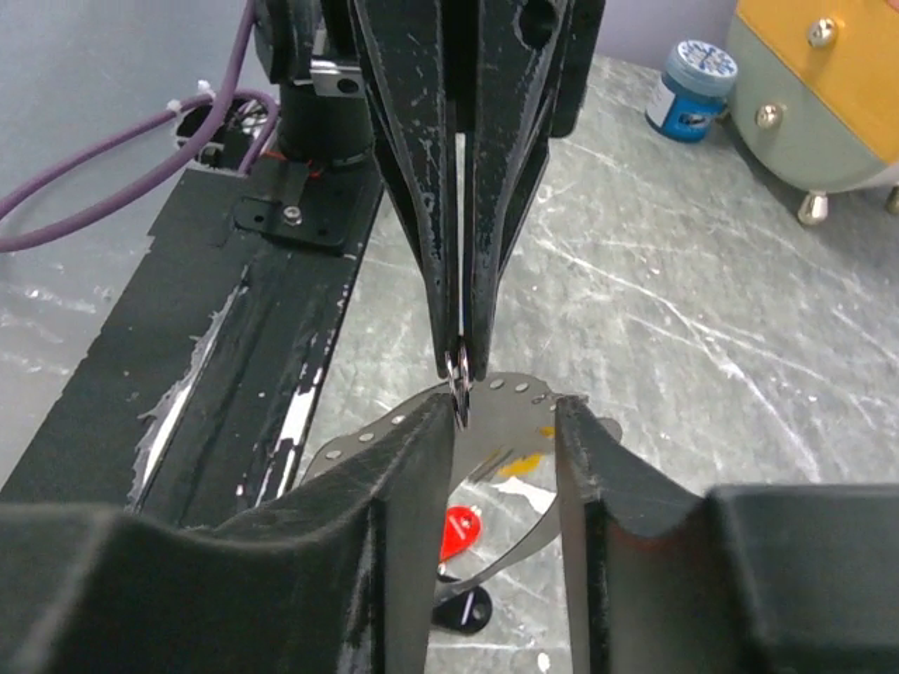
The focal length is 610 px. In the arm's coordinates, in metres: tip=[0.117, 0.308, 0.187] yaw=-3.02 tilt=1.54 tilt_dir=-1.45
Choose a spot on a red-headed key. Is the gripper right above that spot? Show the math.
Red-headed key: pixel (461, 530)
Going straight down, the gripper lands at: (423, 603)
Gap right in the picture ≈ 0.015 m
Gap up in the picture ≈ 0.037 m
Picture right, in the arm's axes = (cos(yaw), sin(yaw)) = (cos(-3.02), sin(-3.02)) = (-0.993, -0.121)
Picture up, in the arm's axes = (-sin(yaw), cos(yaw)) = (0.121, -0.993)
Move = gap right × picture right + gap up × picture up = 0.015 × (-0.993, -0.121) + 0.037 × (0.121, -0.993) = (-0.010, -0.039) m
New position = tip + move = (0.117, 0.308) + (-0.010, -0.039) = (0.107, 0.269) m
Length of the move = √((-0.010)² + (-0.039)²) = 0.040 m
Lined up (within 0.02 m)? 0.040 ≥ 0.02, so no
